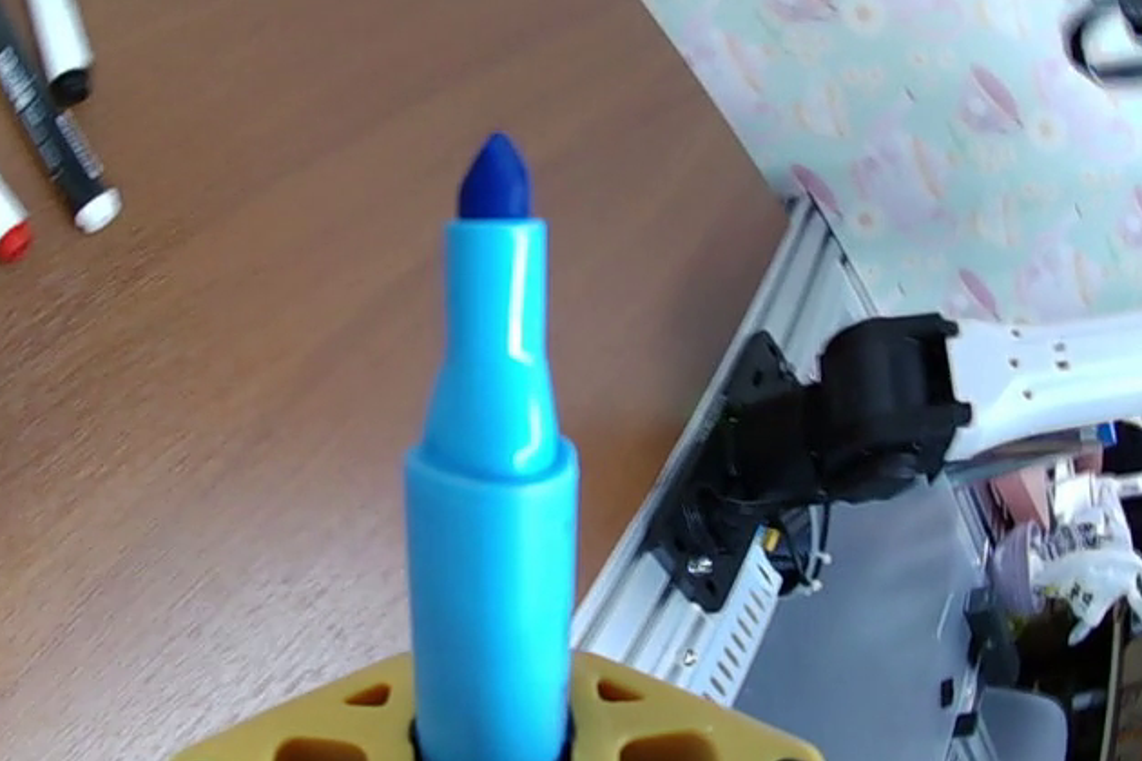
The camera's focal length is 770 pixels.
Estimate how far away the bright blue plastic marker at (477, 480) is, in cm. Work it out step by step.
Actual size ~ 1.3 cm
Endpoints: (406, 480), (577, 480)
Size in the image = 577 - 406 = 171 px
Depth = focal length * actual size / size in the image = 770 * 1.3 / 171 = 5.9 cm
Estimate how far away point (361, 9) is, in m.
0.374
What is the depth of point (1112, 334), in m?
0.304
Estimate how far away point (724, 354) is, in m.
0.474
